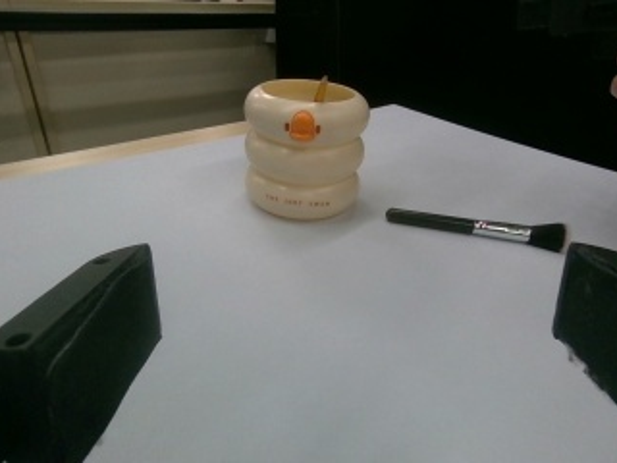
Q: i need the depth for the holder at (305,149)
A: Around 13 inches
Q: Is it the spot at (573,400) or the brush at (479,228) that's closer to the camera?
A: The spot at (573,400)
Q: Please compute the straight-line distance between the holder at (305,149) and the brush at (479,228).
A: Around 6 inches
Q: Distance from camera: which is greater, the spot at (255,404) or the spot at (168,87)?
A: The spot at (168,87)
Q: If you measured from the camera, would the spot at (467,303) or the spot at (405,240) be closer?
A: The spot at (467,303)
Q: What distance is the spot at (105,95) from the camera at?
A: Around 58 inches
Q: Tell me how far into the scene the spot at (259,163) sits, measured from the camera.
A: Around 13 inches
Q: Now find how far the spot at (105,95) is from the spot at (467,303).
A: Around 61 inches
